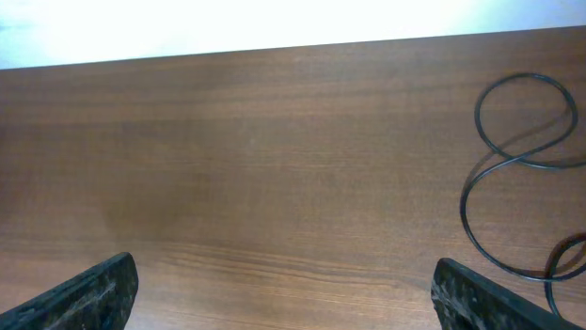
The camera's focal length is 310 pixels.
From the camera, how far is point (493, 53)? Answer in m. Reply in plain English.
It's roughly 0.515 meters from the lens.

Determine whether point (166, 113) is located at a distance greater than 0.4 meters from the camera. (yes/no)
yes

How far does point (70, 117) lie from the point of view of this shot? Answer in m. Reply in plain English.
Close to 0.644 meters.

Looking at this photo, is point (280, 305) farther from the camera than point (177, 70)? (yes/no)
no

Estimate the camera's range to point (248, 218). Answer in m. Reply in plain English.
Its depth is about 0.506 meters.

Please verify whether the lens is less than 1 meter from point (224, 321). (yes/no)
yes

